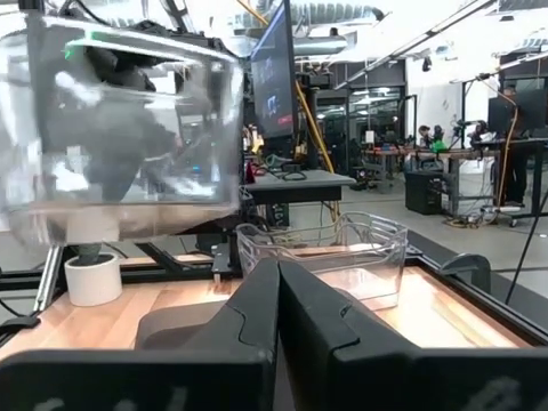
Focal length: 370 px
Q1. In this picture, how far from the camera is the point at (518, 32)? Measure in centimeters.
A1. About 520.2 cm.

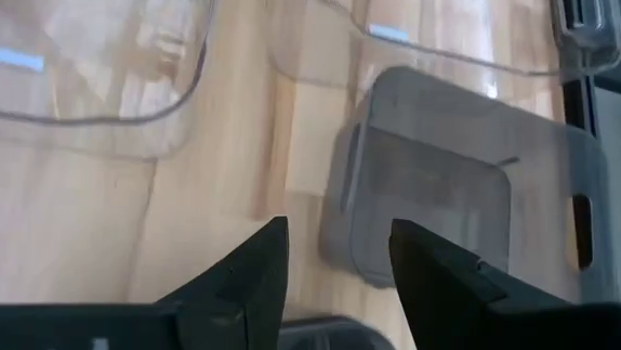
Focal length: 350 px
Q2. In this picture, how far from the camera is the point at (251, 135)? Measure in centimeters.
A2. About 27.1 cm.

